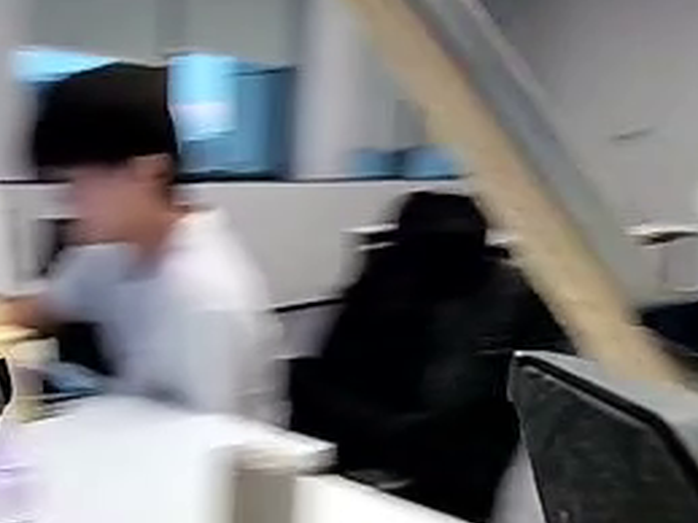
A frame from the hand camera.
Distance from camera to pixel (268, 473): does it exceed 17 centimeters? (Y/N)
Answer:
Y
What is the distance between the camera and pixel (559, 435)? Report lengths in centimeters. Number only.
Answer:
8.9
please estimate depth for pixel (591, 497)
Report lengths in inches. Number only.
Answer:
3.2
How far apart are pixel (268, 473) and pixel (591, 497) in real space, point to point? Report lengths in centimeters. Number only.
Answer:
18.0
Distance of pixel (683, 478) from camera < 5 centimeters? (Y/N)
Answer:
N
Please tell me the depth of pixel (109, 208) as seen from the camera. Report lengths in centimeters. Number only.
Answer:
101.1
